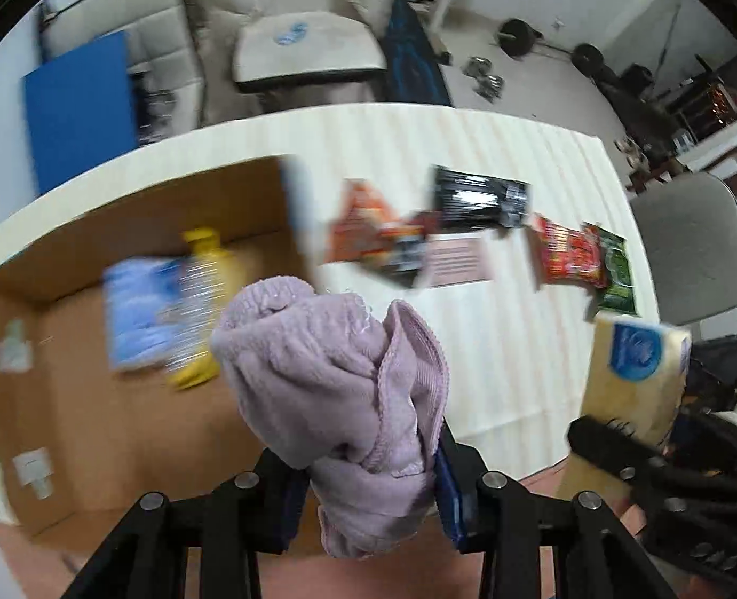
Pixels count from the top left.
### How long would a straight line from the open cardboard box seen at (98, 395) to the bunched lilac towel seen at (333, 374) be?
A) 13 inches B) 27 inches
A

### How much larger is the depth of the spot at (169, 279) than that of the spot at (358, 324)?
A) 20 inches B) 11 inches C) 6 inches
C

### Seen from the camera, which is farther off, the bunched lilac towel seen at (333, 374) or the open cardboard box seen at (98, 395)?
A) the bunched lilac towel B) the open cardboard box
B

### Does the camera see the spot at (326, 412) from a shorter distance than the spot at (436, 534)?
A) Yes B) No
A

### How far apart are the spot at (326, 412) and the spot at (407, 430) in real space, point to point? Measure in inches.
1 inch.

